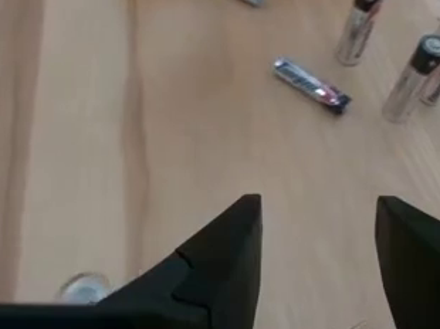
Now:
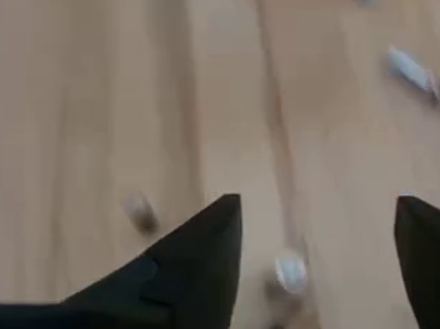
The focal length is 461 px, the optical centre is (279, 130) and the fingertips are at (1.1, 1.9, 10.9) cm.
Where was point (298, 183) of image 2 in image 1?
[154, 198]
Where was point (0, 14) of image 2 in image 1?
out of view
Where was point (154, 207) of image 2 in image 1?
out of view
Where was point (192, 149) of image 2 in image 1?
[15, 160]
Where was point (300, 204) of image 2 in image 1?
[151, 223]
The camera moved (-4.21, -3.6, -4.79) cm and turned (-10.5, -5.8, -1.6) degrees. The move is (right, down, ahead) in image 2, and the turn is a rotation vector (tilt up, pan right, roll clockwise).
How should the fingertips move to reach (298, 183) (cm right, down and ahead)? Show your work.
Same point in image 1: (154, 198)
Lens distortion: small
Without the rotation = (154, 198) rotated by (10.5, 5.8, 1.6) degrees = (203, 110)
Shift in x = 203 - 298 = -95 px
Pixels from centre = 203 - 279 = -76 px
Depth = (focal length * move right - pixels from centre * move ahead) / shift = (461 * (-4.21) - (-76) * (-4.79)) / (-95) = (-1940.81 - 364.04) / (-95) = -2304.85 / (-95) = 24.3 cm
Right of the camera = (x - centre x) * depth / focal length = (298 - 279) * 24.3 / 461 = 1.0 cm
Down from the camera = (y - centre y) * depth / focal length = (183 - 130) * 24.3 / 461 = 2.8 cm
From the fingertips = (right, down, depth) - fingertips = (1.0, 2.8, 24.3) - (1.1, 1.9, 10.9) = (-0.1, 0.9, 13.4) cm
Would the fingertips close on that exact spot? no
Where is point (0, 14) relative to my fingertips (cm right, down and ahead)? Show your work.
Same point in image 1: out of view, so can't triangulate
Depth ≈ 26.9 cm
Right of the camera ≈ -16.5 cm
Down from the camera ≈ -6.8 cm
From the fingertips = (right, down, depth) - fingertips = (-16.5, -6.8, 26.9) - (1.1, 1.9, 10.9) = (-17.6, -8.7, 16.0) cm
Would the fingertips close on that exact spot? no
